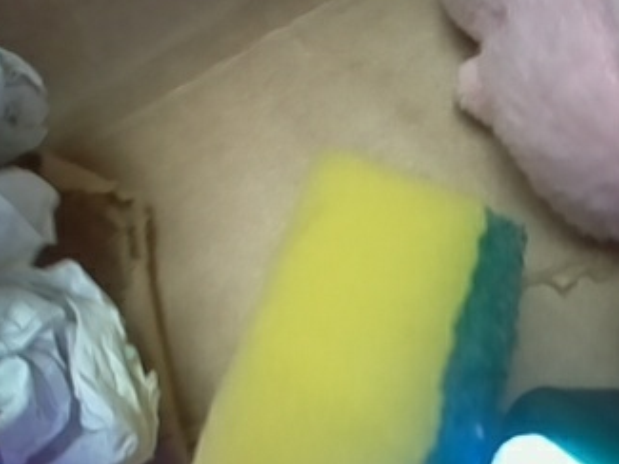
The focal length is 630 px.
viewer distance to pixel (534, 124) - 8.4 centimetres.
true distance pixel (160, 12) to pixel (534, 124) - 6.9 centimetres.
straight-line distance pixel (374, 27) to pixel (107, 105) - 5.1 centimetres.
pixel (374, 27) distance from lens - 11.5 centimetres.
